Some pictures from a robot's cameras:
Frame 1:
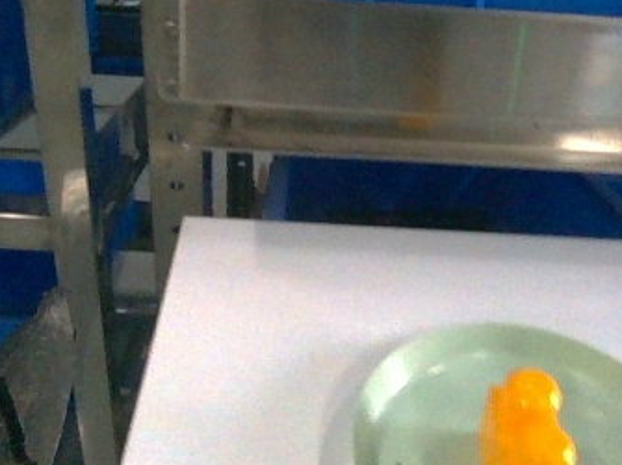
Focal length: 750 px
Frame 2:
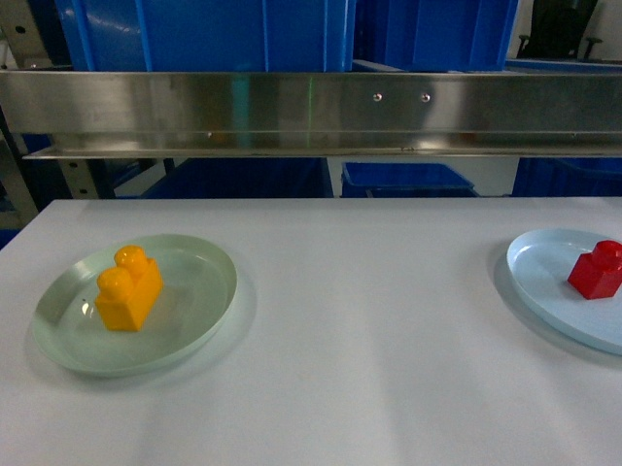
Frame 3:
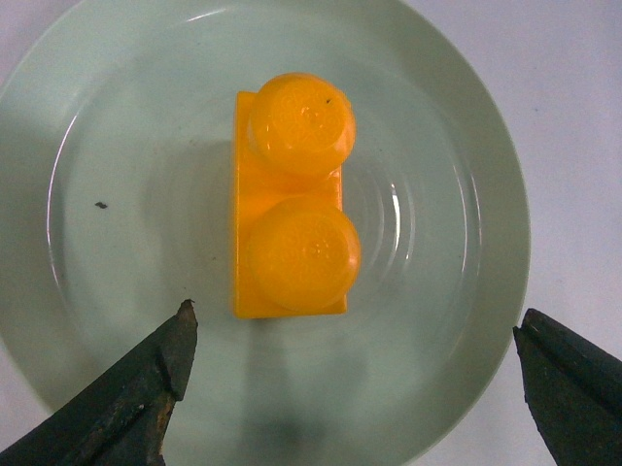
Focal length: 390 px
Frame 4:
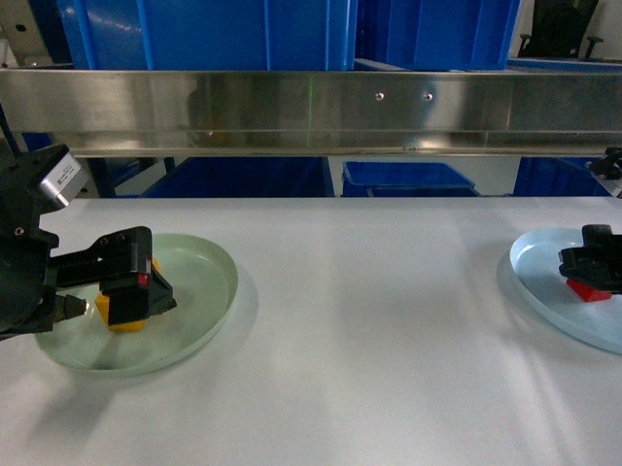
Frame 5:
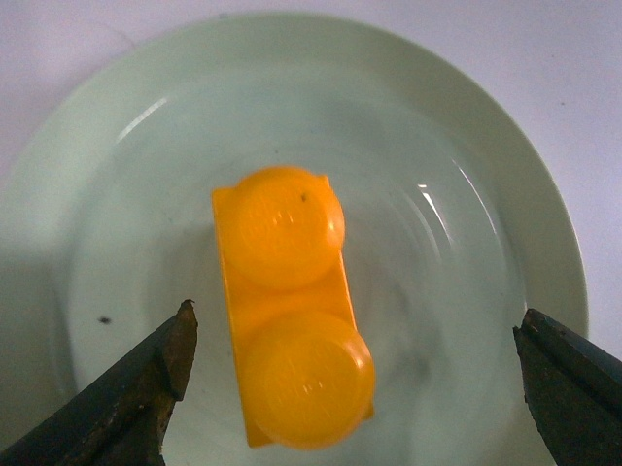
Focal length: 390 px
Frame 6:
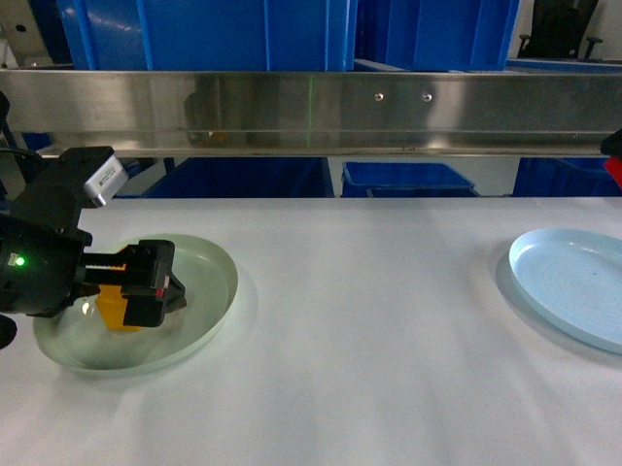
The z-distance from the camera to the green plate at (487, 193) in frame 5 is 14.1 centimetres.
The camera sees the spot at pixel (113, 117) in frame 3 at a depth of 12.8 centimetres.
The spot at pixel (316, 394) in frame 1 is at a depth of 41.6 centimetres.
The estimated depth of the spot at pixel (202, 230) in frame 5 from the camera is 13.0 centimetres.
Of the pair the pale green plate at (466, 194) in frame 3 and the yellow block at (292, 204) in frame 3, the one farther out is the pale green plate.
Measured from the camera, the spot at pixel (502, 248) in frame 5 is 13.9 centimetres away.
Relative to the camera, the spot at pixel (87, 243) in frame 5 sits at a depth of 12.1 centimetres.
